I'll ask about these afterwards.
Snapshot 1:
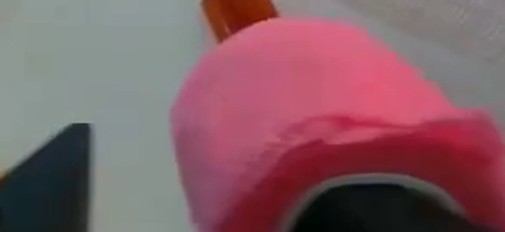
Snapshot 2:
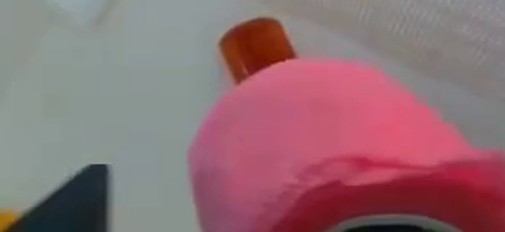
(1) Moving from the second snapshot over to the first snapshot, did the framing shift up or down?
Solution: down
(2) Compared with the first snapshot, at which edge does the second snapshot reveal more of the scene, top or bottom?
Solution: top
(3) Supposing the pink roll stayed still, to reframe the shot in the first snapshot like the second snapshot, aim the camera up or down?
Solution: up
